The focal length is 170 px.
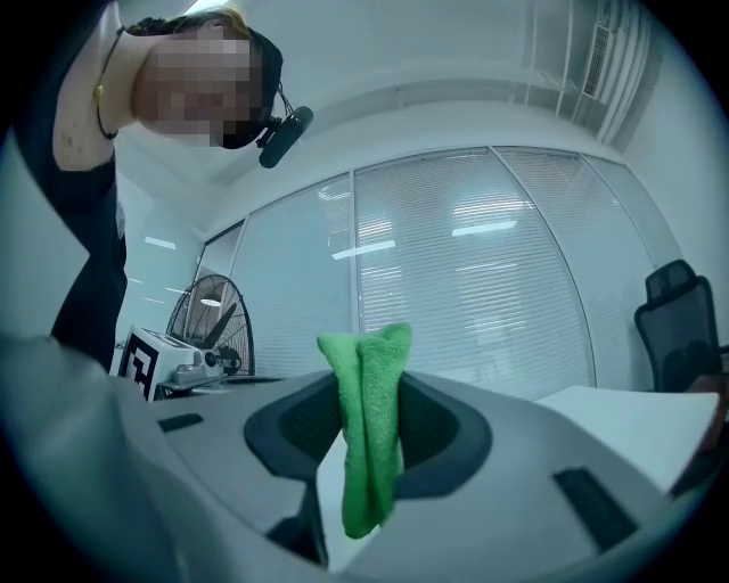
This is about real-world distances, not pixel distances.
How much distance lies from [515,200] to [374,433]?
117.6cm

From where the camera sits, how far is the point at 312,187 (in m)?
1.21

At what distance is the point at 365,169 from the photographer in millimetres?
1115

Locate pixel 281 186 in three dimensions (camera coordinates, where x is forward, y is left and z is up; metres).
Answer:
(1.373, 0.827, 0.936)

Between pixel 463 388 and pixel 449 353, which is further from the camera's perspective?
pixel 449 353

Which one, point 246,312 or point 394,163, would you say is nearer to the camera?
point 246,312

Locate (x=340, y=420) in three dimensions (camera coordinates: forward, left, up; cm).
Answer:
(8.8, 1.8, -8.1)

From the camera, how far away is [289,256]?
1.02 metres

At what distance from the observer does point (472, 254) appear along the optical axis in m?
0.72

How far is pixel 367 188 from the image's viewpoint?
1.04 meters

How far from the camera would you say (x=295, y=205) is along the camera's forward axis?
1192mm

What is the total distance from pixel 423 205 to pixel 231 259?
152.6 centimetres

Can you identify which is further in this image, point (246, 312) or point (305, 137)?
point (305, 137)

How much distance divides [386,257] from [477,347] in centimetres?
56.8

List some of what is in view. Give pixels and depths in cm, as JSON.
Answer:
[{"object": "cloth", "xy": [367, 421], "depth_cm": 8.0}]

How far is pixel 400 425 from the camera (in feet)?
0.27

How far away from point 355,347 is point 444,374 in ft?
2.19

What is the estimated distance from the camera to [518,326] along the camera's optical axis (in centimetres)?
57.0
